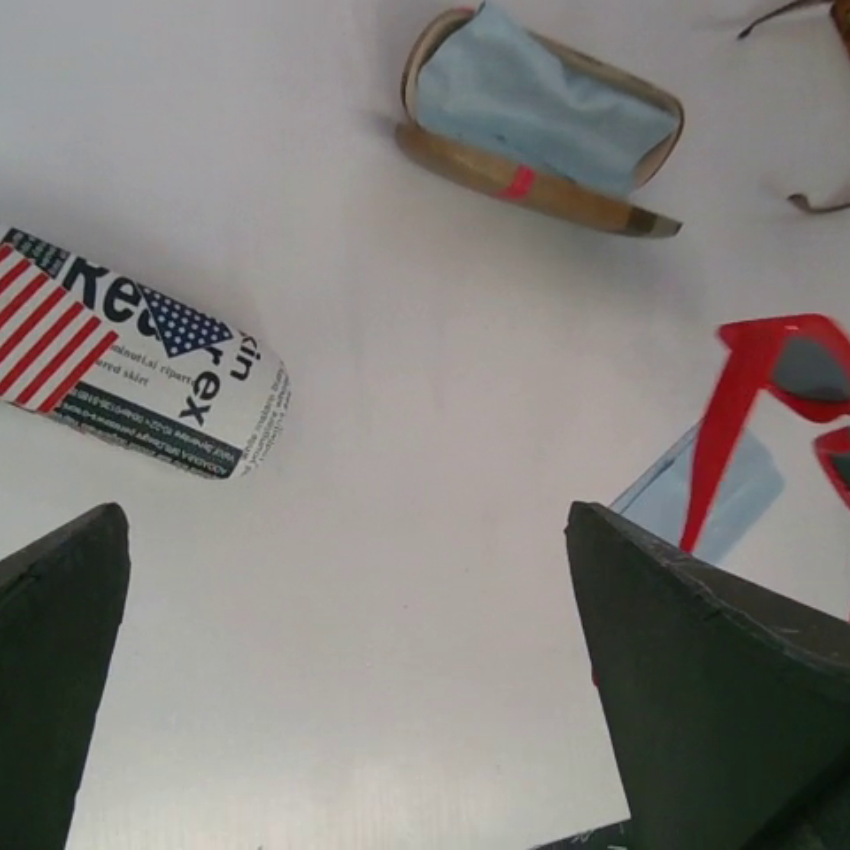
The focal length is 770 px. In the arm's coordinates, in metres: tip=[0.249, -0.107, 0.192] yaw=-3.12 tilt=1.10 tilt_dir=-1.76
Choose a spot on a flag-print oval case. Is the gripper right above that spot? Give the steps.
Flag-print oval case: at (6, 314)
Spot straight below the gripper: (178, 543)
Error right in the picture ≈ -0.070 m
Error up in the picture ≈ 0.079 m
Picture right, in the arm's axes = (cos(yaw), sin(yaw)) = (cos(-3.12), sin(-3.12)) = (-1.000, -0.022)
Picture up, in the arm's axes = (-sin(yaw), cos(yaw)) = (0.022, -1.000)
Move = error right × picture right + error up × picture up = -0.070 × (-1.000, -0.022) + 0.079 × (0.022, -1.000) = (0.072, -0.077) m
Goal = tip + move = (0.249, -0.107) + (0.072, -0.077) = (0.321, -0.184) m
Distance to move = √(0.072² + (-0.077)²) = 0.105 m
Lined up (within 0.02 m)? 0.105 ≥ 0.02, so no
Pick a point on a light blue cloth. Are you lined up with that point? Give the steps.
Light blue cloth: at (500, 98)
Spot straight below the gripper: (178, 543)
Error right in the picture ≈ 0.147 m
Error up in the picture ≈ 0.223 m
Picture right, in the arm's axes = (cos(yaw), sin(yaw)) = (cos(-3.12), sin(-3.12)) = (-1.000, -0.022)
Picture up, in the arm's axes = (-sin(yaw), cos(yaw)) = (0.022, -1.000)
Move = error right × picture right + error up × picture up = 0.147 × (-1.000, -0.022) + 0.223 × (0.022, -1.000) = (-0.142, -0.226) m
Goal = tip + move = (0.249, -0.107) + (-0.142, -0.226) = (0.107, -0.333) m
Distance to move = √((-0.142)² + (-0.226)²) = 0.267 m
Lined up (within 0.02 m)? 0.267 ≥ 0.02, so no
